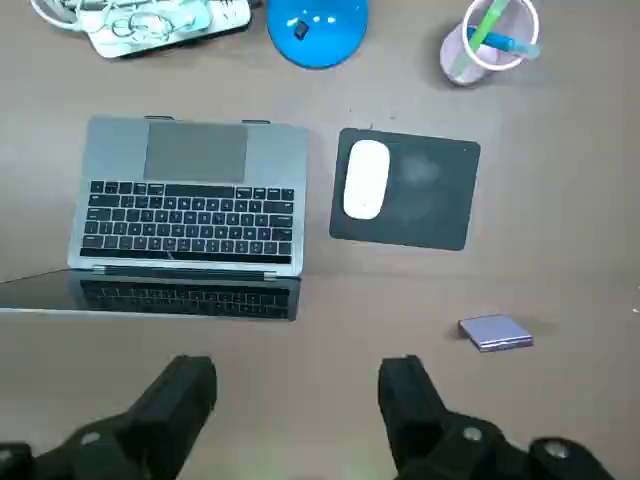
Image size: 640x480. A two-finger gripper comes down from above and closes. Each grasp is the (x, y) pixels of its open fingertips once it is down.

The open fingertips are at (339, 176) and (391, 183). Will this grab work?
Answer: Yes

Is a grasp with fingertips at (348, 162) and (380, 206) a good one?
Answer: No

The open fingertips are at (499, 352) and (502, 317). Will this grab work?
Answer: Yes

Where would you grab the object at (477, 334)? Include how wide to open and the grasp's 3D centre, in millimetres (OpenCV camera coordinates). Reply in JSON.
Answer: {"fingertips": [[465, 337], [525, 326]], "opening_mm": 88, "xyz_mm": [248, 127, 555]}

